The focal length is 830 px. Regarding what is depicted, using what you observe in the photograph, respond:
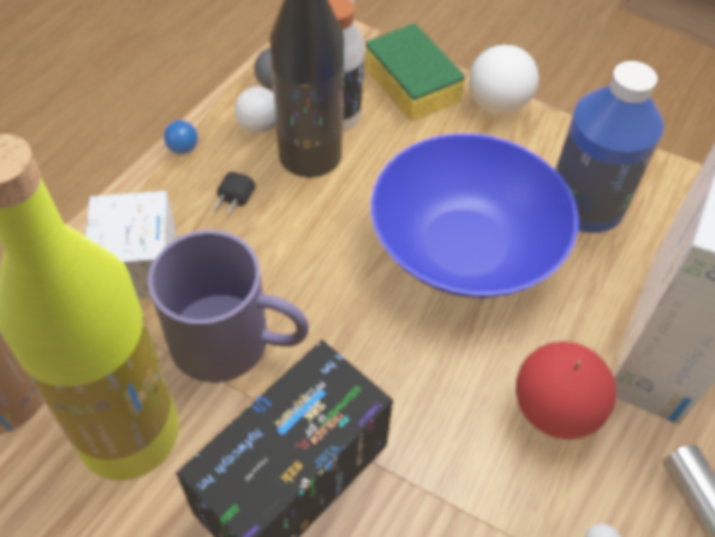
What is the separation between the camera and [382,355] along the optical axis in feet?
2.139

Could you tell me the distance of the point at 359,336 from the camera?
0.661 metres

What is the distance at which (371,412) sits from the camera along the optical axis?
21.24 inches

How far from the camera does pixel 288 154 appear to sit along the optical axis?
2.407 feet

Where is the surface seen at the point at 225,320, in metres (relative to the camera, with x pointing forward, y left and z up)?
(0.566, 0.091, -0.036)

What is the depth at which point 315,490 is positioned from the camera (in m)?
0.530

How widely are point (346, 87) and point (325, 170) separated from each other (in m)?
0.076

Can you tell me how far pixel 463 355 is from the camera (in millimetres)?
654

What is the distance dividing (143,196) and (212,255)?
0.087 metres

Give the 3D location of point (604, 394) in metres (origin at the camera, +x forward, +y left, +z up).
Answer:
(0.578, -0.166, -0.085)

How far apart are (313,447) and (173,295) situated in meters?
0.184

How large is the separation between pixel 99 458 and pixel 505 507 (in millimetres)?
279

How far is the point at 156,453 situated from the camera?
582 millimetres

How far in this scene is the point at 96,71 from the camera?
1.936 m
